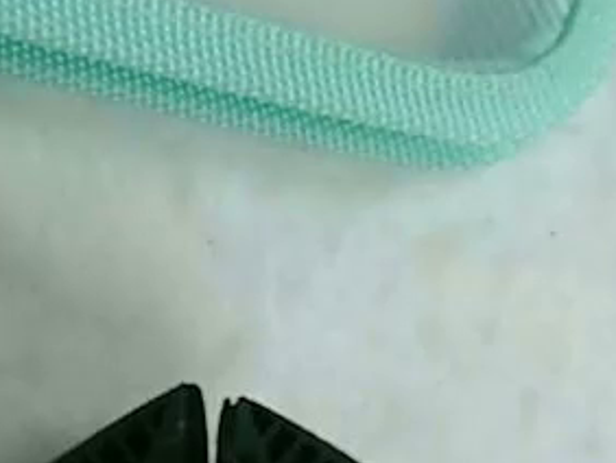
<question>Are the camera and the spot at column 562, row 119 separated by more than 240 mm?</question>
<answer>no</answer>
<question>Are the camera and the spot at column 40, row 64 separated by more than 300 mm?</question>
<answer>no</answer>
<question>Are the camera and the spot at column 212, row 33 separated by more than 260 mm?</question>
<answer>no</answer>
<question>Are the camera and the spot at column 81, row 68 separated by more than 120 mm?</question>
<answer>yes</answer>
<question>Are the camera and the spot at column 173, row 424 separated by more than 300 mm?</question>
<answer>no</answer>
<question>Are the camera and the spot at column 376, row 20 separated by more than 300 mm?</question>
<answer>no</answer>
